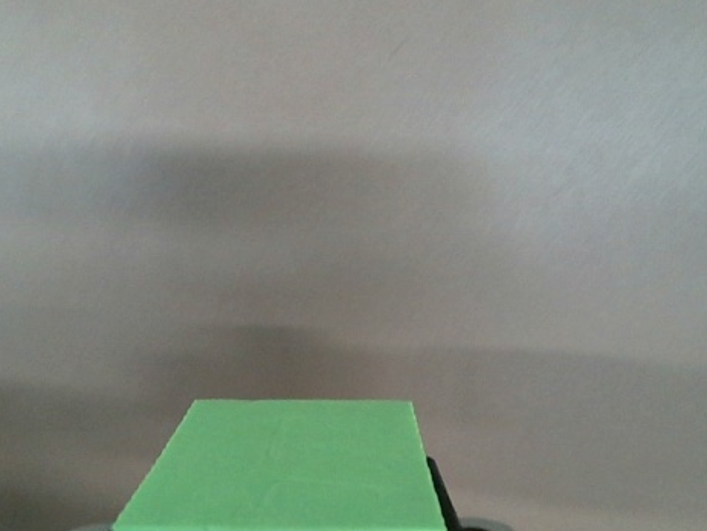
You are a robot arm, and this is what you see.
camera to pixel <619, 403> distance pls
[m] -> 0.244 metres
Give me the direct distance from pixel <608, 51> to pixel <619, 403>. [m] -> 0.139 metres
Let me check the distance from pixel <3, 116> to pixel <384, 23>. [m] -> 0.168 metres
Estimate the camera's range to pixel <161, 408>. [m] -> 0.269 metres
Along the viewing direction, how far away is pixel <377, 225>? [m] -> 0.241 metres
